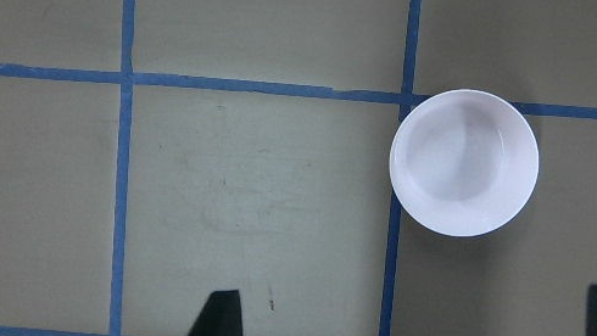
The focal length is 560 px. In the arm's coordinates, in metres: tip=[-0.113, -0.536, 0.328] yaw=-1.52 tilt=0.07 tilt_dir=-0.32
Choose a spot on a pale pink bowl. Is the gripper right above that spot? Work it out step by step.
Pale pink bowl: pixel (466, 163)
Going straight down, the gripper lands at: (374, 144)
Error right in the picture ≈ 0.080 m
Error up in the picture ≈ -0.019 m
Picture right, in the arm's axes = (cos(yaw), sin(yaw)) = (cos(-1.52), sin(-1.52)) = (0.051, -0.999)
Picture up, in the arm's axes = (-sin(yaw), cos(yaw)) = (0.999, 0.051)
Move = error right · picture right + error up · picture up = 0.080 · (0.051, -0.999) + (-0.019) · (0.999, 0.051) = (-0.015, -0.081) m
New position = tip + move = (-0.113, -0.536) + (-0.015, -0.081) = (-0.128, -0.617) m
Length of the move = √((-0.015)² + (-0.081)²) = 0.082 m
Lined up (within 0.02 m)? 0.082 ≥ 0.02, so no
